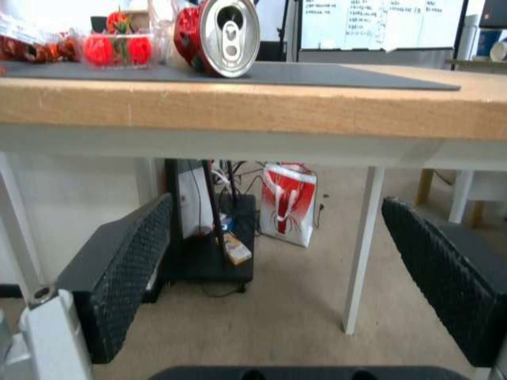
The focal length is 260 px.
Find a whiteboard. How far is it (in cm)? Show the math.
Position in the image: (333, 24)
Opposite edges: (301, 25), (458, 25)
Size in pixels = 458 - 301 = 157 px
True size: about 143.0 cm
Depth = focal length * true size / size in pixels = 260 * 143.0 / 157 = 236.8 cm
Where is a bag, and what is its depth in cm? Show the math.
Position in the image: (289, 185)
Opposite edges: (261, 202), (313, 206)
Size in pixels = sqrt((313 - 261)^2 + (206 - 202)^2) = 52 px
True size: about 28.9 cm
Depth = focal length * true size / size in pixels = 260 * 28.9 / 52 = 144.5 cm
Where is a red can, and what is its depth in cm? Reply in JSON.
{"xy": [217, 33], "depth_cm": 21.5}
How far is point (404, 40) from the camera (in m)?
2.37
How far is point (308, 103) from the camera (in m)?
0.18
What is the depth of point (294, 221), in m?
1.38
